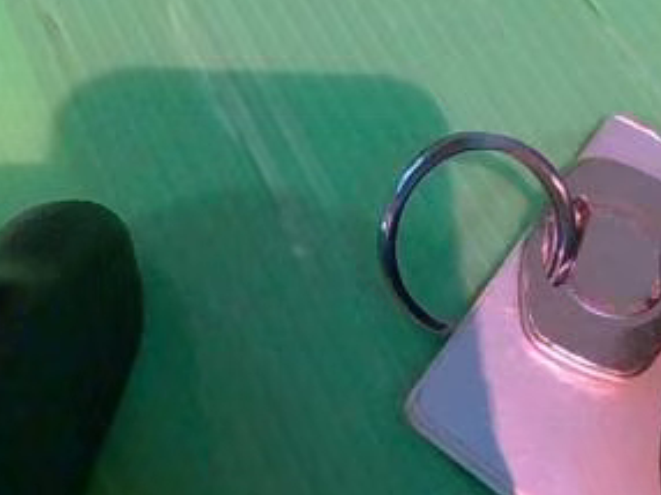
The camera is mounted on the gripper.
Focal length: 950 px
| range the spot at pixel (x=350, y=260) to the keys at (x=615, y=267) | 3.1 cm. |
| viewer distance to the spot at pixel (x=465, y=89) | 12.1 cm. |
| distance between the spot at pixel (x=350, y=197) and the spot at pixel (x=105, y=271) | 3.4 cm. |
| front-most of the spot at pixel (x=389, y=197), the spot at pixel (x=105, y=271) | The spot at pixel (x=105, y=271). |
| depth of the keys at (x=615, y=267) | 10.8 cm. |
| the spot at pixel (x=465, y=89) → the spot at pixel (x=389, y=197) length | 1.9 cm. |
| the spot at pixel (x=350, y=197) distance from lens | 11.3 cm. |
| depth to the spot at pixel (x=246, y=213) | 11.1 cm. |
